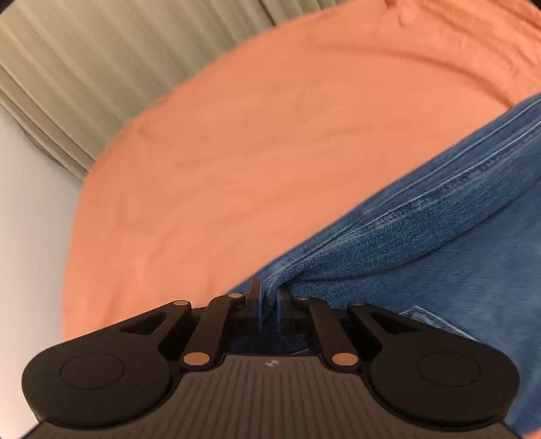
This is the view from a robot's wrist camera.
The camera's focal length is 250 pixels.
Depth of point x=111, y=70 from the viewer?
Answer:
Roughly 80.6 cm from the viewpoint.
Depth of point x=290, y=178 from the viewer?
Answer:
Roughly 26.5 cm from the viewpoint.
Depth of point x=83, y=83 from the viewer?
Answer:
Roughly 77.2 cm from the viewpoint.
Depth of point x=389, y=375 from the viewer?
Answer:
Roughly 5.1 cm from the viewpoint.
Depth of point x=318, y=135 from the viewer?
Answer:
Roughly 28.2 cm from the viewpoint.
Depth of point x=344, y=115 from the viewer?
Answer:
Roughly 28.2 cm from the viewpoint.
